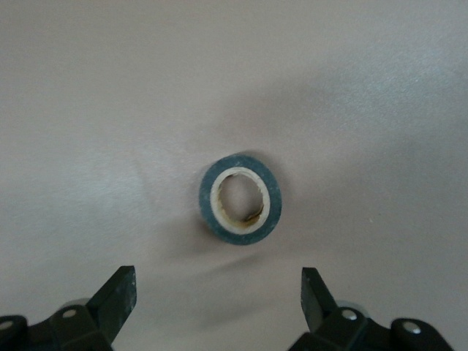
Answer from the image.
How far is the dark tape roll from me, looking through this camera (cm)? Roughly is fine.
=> 17
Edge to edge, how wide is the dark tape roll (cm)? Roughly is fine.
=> 5
